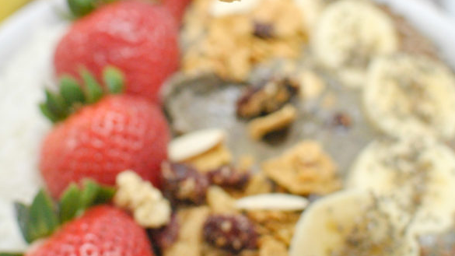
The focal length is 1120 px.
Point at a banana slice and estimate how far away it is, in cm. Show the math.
Pixel: (348, 234)
Endpoints: (289, 248), (407, 222)
Size in the image = sqrt((407 - 289)^2 + (248 - 222)^2) = 121 px
Physical size ≈ 2.9 cm
Distance from the camera = focal length * physical size / size in the image = 1120 * 2.9 / 121 = 26.8 cm
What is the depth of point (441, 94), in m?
0.296
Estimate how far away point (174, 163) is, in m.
0.281
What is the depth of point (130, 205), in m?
0.268
